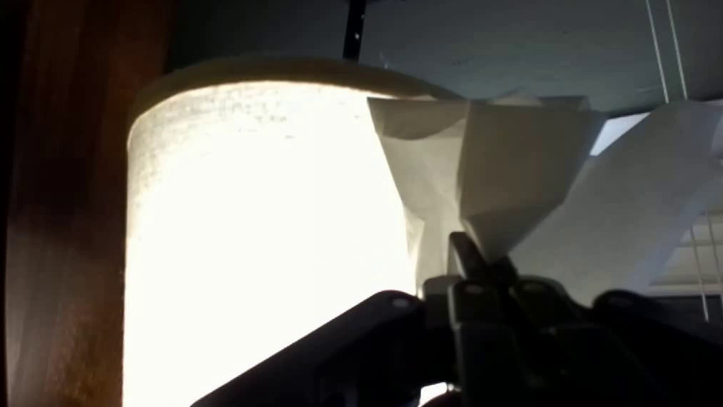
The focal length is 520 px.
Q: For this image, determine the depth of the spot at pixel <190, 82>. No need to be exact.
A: Approx. 22 centimetres
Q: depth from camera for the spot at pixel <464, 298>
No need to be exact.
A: Approx. 12 centimetres
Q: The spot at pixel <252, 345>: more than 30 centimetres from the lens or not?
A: Nope
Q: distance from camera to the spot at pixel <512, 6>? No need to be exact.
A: Approx. 53 centimetres
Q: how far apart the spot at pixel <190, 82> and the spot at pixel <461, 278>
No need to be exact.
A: Approx. 15 centimetres
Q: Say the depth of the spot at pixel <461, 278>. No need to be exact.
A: Approx. 14 centimetres
